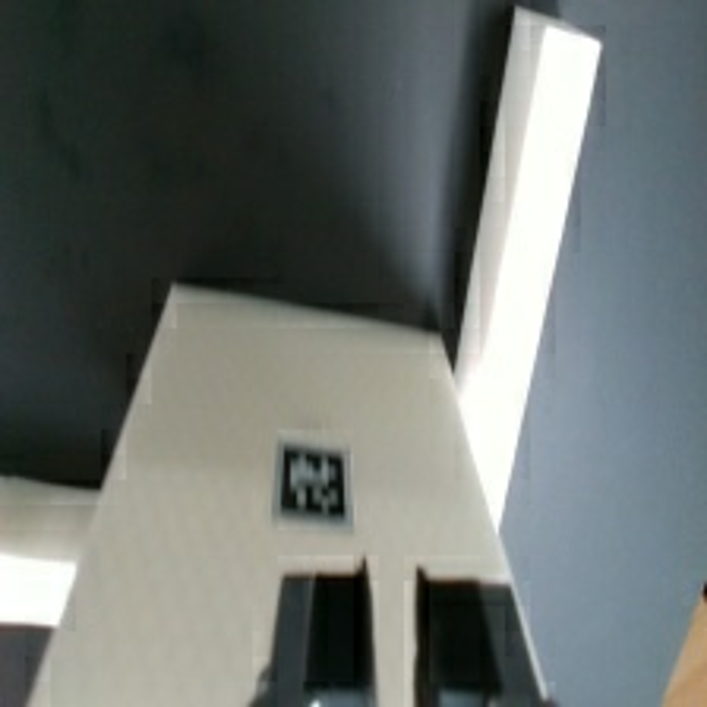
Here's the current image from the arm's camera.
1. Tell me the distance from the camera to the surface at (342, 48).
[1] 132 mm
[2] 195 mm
2
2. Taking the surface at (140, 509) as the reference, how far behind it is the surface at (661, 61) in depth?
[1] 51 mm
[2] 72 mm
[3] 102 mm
2
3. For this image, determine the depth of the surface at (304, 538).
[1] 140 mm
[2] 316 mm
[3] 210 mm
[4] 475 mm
1
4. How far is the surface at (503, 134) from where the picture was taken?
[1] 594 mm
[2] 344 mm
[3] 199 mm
3
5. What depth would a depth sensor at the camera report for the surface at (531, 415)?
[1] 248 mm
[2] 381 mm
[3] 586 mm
1
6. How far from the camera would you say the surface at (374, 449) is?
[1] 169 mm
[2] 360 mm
1
